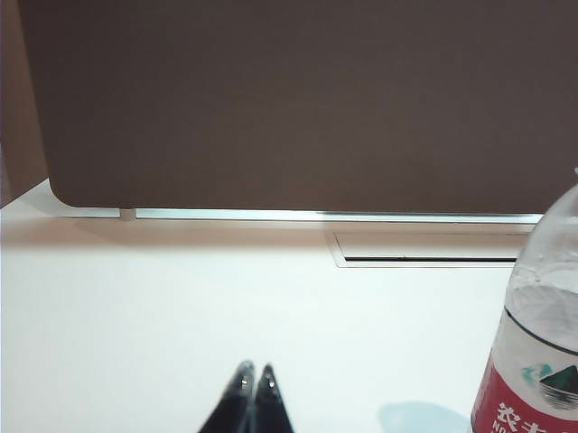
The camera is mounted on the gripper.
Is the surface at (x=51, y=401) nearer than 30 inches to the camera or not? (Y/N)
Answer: Y
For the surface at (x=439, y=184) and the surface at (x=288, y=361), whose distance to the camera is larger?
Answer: The surface at (x=439, y=184)
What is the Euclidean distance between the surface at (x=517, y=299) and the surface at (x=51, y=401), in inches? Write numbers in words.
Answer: Thirteen inches
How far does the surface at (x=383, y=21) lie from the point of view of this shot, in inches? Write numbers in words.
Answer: Twenty-one inches
